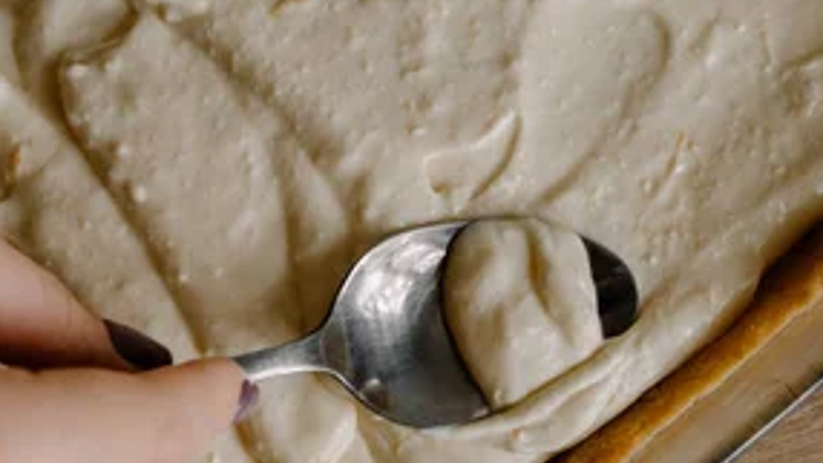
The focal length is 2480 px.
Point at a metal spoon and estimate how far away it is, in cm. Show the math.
Position in the image: (415, 332)
Opposite edges: (243, 369), (634, 280)
Span in the image = √((634 - 243)² + (369 - 280)²) = 401 px
True span ≈ 7.2 cm
Depth = focal length · true span / span in the image = 2480 · 7.2 / 401 = 44.5 cm
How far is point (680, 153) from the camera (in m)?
0.46
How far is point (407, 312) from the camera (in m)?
0.45
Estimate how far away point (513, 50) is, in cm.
45.5
